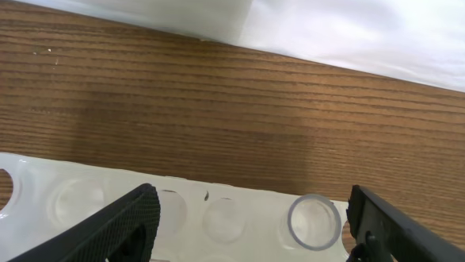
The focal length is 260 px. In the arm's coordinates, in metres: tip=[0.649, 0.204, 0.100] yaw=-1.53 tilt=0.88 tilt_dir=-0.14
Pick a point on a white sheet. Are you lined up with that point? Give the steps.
White sheet: pixel (414, 28)
Going straight down, the gripper lands at: (222, 209)
Error right in the image ≈ 0.140 m
Error up in the image ≈ 0.141 m
Image right, in the arm's axes = (cos(yaw), sin(yaw)) = (cos(-1.53), sin(-1.53)) = (0.041, -0.999)
Image up, in the arm's axes = (-sin(yaw), cos(yaw)) = (0.999, 0.041)
Move = error right × image right + error up × image up = 0.140 × (0.041, -0.999) + 0.141 × (0.999, 0.041) = (0.147, -0.134) m
Target = tip + move = (0.649, 0.204) + (0.147, -0.134) = (0.796, 0.070) m
Distance to move = √(0.147² + (-0.134)²) = 0.199 m
Lined up (within 0.02 m)? 0.199 ≥ 0.02, so no
